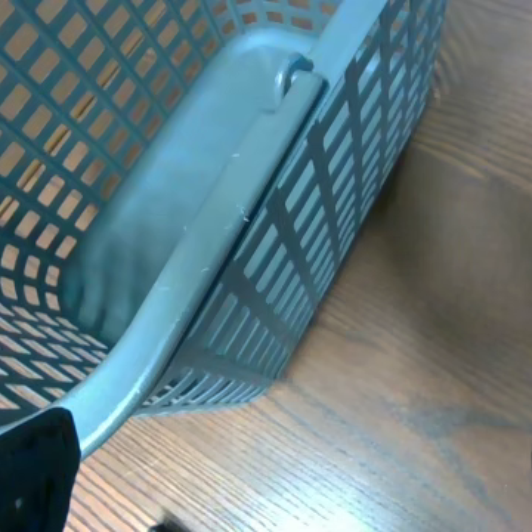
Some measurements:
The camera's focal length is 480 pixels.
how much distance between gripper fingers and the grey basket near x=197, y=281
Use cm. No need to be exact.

6

